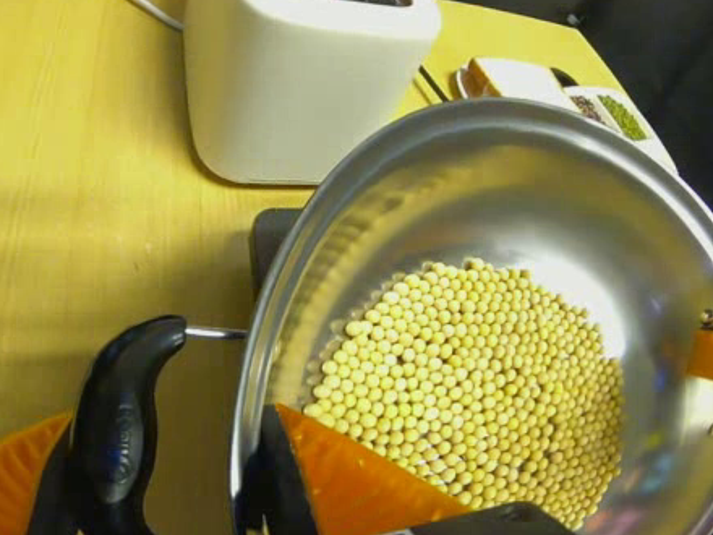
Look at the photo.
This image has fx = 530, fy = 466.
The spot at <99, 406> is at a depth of 10.5 centimetres.
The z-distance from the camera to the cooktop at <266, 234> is 28.7 centimetres.
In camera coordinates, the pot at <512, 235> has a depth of 25.5 centimetres.
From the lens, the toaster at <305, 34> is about 22.6 centimetres away.
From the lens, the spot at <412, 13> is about 24.5 centimetres away.
